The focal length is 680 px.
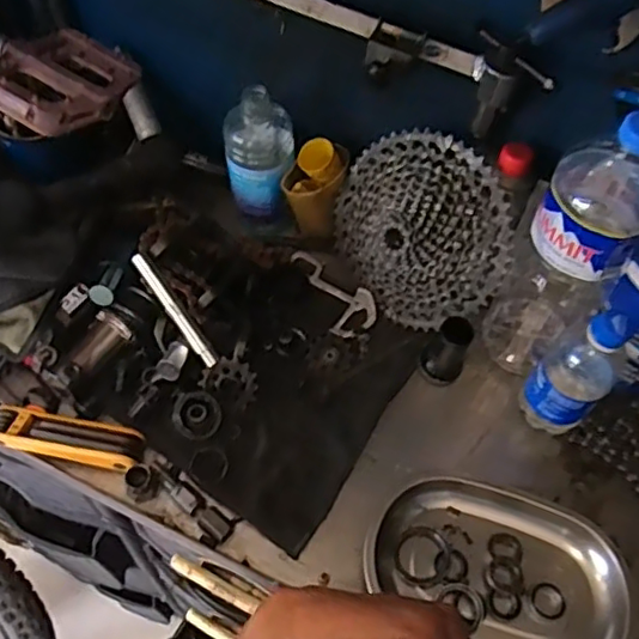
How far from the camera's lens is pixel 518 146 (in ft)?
2.023

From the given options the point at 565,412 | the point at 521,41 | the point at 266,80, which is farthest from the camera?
the point at 266,80

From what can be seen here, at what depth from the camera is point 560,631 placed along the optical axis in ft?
1.855

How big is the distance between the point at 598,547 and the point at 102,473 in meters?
0.442

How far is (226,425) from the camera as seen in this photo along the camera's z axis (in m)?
0.646

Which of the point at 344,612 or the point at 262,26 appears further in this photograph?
the point at 262,26

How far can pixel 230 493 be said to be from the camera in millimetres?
610

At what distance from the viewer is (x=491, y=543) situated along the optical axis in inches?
23.83

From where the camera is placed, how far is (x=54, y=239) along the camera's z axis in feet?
2.139

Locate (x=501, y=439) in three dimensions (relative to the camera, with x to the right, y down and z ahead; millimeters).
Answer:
(182, 120, 677)

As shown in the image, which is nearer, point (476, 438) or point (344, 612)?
point (344, 612)

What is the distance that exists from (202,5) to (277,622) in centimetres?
60.5

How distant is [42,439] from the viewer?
2.008 feet

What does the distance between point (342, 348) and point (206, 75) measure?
320mm

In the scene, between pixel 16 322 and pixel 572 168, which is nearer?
pixel 572 168

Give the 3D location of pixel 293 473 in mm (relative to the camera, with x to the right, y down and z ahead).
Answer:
(-24, 143, 632)

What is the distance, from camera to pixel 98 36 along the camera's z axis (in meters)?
0.756

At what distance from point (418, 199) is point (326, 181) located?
0.113 meters

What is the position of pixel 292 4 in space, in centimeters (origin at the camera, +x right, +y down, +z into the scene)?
(-2.4, -28.2, 60.9)

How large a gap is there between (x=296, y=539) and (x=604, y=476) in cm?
30.2

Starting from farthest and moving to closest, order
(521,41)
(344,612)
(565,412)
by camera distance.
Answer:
(565,412), (521,41), (344,612)

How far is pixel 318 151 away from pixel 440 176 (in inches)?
5.71

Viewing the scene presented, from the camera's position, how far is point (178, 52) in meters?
0.718
